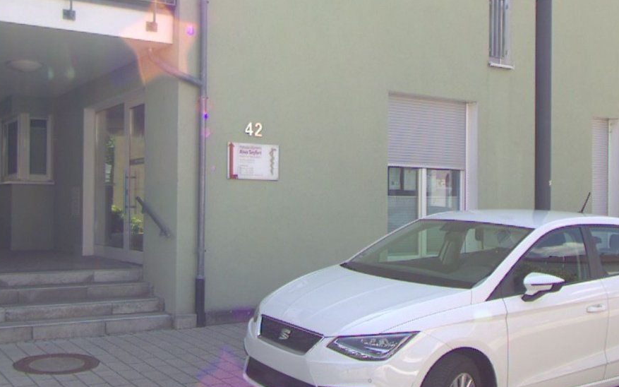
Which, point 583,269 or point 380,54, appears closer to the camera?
point 583,269

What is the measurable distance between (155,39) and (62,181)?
14.5ft

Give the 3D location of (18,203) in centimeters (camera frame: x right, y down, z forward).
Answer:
(-510, 16, 1164)

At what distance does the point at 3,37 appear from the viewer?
7579 mm

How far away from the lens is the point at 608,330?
5.38 meters

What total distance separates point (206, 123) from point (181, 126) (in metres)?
0.34

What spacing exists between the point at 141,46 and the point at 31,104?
4.59m

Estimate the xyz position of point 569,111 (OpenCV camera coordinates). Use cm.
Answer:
(431, -132, 1241)

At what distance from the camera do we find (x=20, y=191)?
1165 cm

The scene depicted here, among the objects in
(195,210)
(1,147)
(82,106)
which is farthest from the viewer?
(1,147)

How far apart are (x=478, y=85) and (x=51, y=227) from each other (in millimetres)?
7461

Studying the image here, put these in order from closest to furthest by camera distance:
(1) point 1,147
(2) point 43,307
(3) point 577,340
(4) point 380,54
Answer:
1. (3) point 577,340
2. (2) point 43,307
3. (4) point 380,54
4. (1) point 1,147

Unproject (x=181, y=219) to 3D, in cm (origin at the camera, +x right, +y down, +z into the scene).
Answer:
(-150, 28, 795)

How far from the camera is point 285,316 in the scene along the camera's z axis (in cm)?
474

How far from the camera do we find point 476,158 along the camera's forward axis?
11.0 m

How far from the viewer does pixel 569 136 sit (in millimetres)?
12362

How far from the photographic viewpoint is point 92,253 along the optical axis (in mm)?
10614

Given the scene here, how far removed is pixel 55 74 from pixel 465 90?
20.1 feet

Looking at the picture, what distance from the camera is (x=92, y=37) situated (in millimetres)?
7714

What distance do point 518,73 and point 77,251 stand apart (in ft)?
24.6

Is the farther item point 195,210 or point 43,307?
point 195,210

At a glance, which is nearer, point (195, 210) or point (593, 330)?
point (593, 330)

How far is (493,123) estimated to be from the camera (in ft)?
36.6
